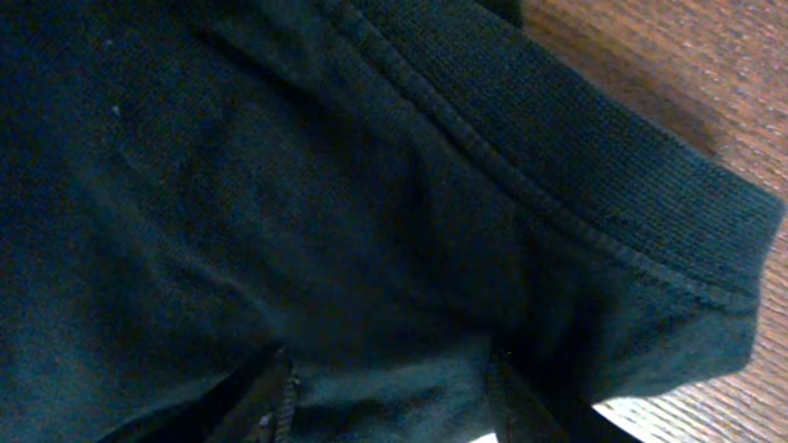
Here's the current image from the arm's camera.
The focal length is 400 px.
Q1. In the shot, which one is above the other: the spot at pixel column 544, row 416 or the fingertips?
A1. the fingertips

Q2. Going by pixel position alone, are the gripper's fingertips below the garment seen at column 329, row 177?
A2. yes

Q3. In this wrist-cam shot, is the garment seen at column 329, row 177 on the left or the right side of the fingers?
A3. left

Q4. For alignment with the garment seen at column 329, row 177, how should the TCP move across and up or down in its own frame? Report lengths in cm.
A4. left 1.4 and up 4.2

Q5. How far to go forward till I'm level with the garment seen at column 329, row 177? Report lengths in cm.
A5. 1.5

